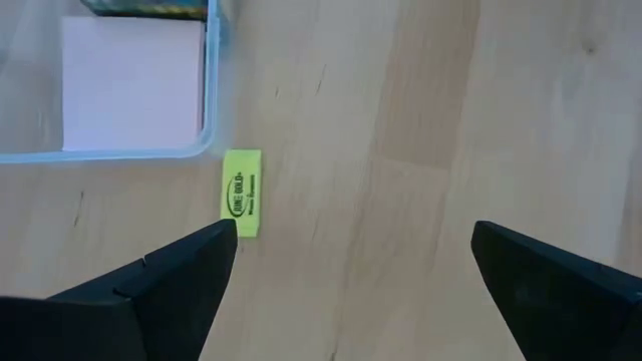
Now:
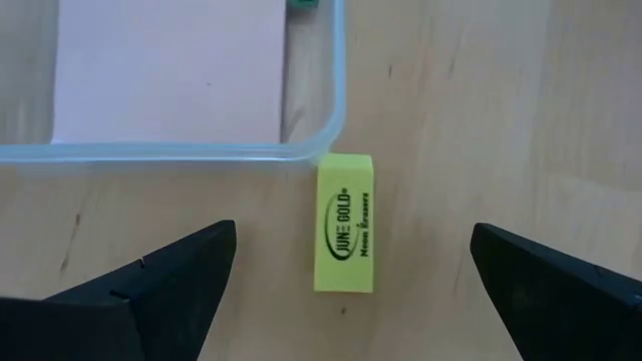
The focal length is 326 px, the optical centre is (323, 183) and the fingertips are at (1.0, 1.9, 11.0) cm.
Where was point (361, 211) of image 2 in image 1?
[250, 186]
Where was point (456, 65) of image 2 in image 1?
[322, 85]
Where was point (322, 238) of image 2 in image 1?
[225, 203]
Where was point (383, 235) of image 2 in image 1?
[266, 202]
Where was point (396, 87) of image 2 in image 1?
[280, 102]
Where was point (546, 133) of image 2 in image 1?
[383, 131]
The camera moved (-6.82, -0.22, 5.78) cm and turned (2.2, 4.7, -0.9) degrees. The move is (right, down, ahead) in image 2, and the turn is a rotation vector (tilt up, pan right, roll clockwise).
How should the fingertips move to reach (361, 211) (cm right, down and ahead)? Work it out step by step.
Same point in image 1: (250, 186)
Lens distortion: small
Without the rotation = (250, 186) rotated by (-2.2, -4.7, 0.9) degrees = (221, 197)
Shift in x = 221 - 361 = -140 px
Pixels from centre = 221 - 323 = -102 px
Depth = (focal length · move right - pixels from centre · move ahead) / shift = (326 · (-6.82) - (-102) · 5.78) / (-140) = (-2223.32 - (-589.56)) / (-140) = -1633.76 / (-140) = 11.7 cm
Right of the camera = (x - centre x) · depth / focal length = (361 - 323) · 11.7 / 326 = 1.4 cm
Down from the camera = (y - centre y) · depth / focal length = (211 - 183) · 11.7 / 326 = 1.0 cm
Offset = (right, down, depth) - fingertips = (1.4, 1.0, 11.7) - (1.0, 1.9, 11.0) = (0.4, -0.9, 0.7) cm
If I closed now, would that point be between the fingertips? maybe
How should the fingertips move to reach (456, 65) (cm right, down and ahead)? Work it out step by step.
Same point in image 1: (322, 85)
Lens distortion: small
Without the rotation = (322, 85) rotated by (-2.2, -4.7, 0.9) degrees = (297, 98)
Shift in x = 297 - 456 = -159 px
Pixels from centre = 297 - 323 = -26 px
Depth = (focal length · move right - pixels from centre · move ahead) / shift = (326 · (-6.82) - (-26) · 5.78) / (-159) = (-2223.32 - (-150.28)) / (-159) = -2073.04 / (-159) = 13.0 cm
Right of the camera = (x - centre x) · depth / focal length = (456 - 323) · 13.0 / 326 = 5.3 cm
Down from the camera = (y - centre y) · depth / focal length = (65 - 183) · 13.0 / 326 = -4.7 cm
Offset = (right, down, depth) - fingertips = (5.3, -4.7, 13.0) - (1.0, 1.9, 11.0) = (4.3, -6.6, 2.0) cm
If I closed now, would that point be between the fingertips? no
